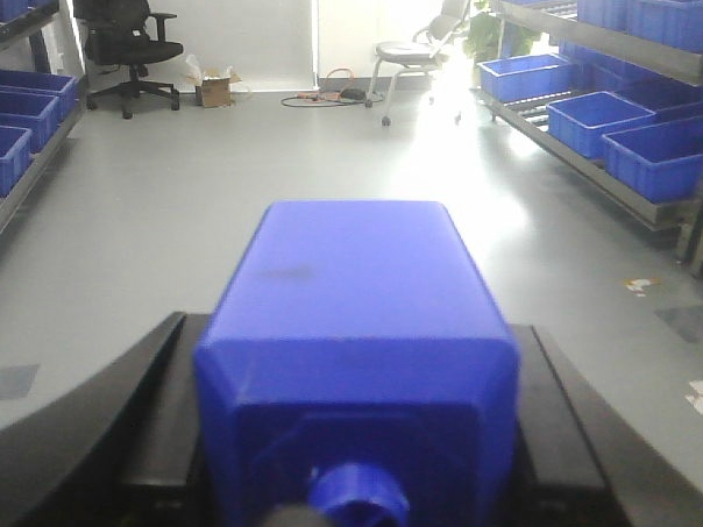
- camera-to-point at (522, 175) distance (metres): 2.85
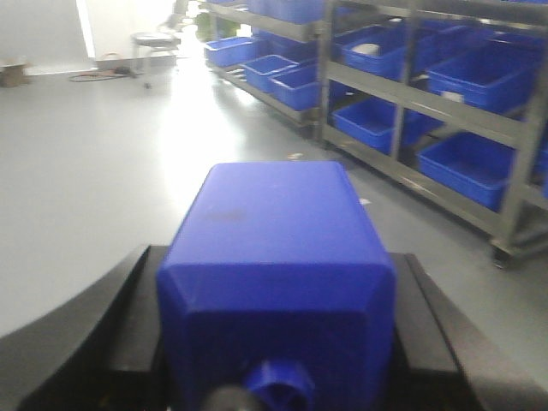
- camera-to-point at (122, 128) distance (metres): 3.10
